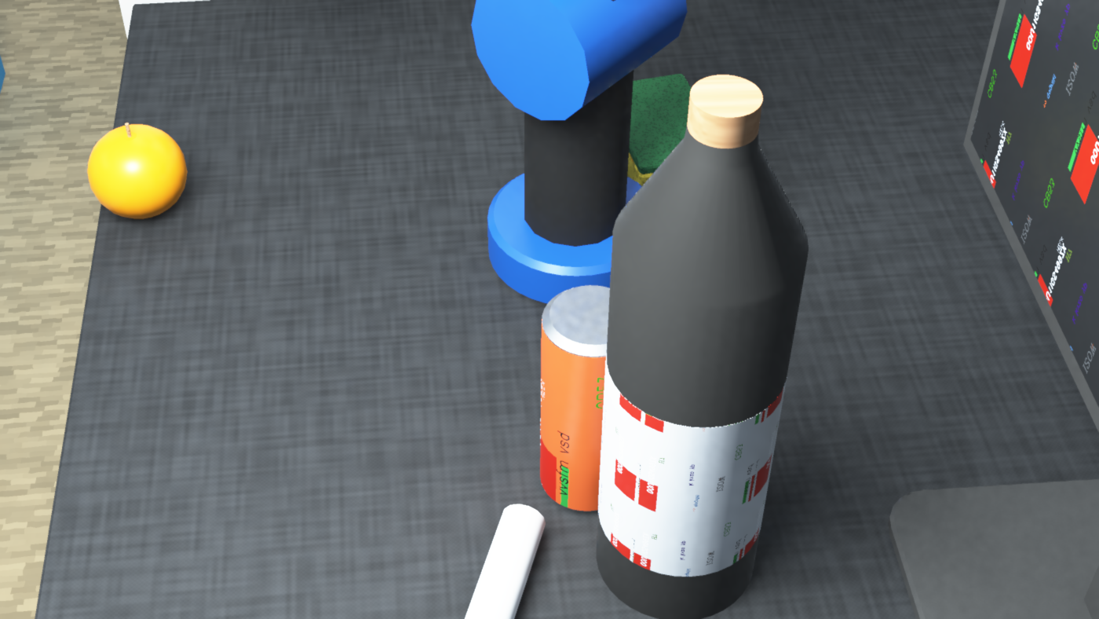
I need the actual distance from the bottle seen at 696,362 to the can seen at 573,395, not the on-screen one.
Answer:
approximately 5.2 inches
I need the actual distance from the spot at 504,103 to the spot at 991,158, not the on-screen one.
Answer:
approximately 15.8 inches
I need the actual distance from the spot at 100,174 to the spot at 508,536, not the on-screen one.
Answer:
approximately 15.7 inches
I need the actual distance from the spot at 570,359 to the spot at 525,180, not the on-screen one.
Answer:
approximately 8.8 inches
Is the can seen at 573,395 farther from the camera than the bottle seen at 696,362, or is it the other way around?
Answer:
the can
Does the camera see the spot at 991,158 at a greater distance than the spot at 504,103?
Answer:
no
